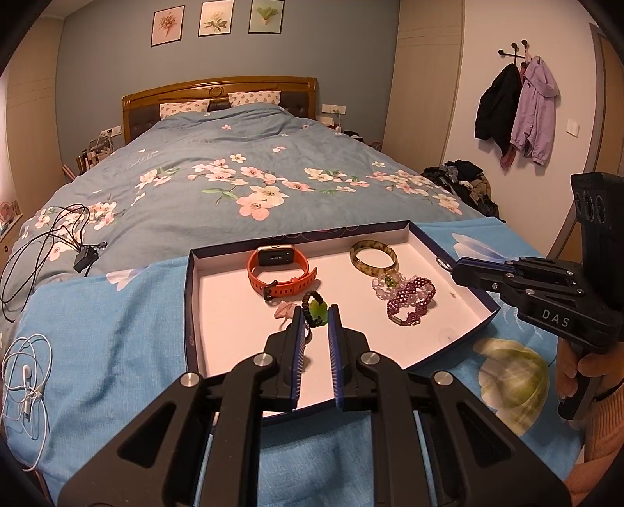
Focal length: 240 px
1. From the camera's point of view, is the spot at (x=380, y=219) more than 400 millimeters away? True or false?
true
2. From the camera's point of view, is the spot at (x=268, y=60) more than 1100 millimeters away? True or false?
true
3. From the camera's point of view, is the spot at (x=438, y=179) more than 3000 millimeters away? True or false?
false
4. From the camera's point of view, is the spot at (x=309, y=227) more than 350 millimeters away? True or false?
true
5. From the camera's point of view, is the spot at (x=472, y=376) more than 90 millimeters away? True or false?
true
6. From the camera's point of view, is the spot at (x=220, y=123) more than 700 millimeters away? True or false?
true
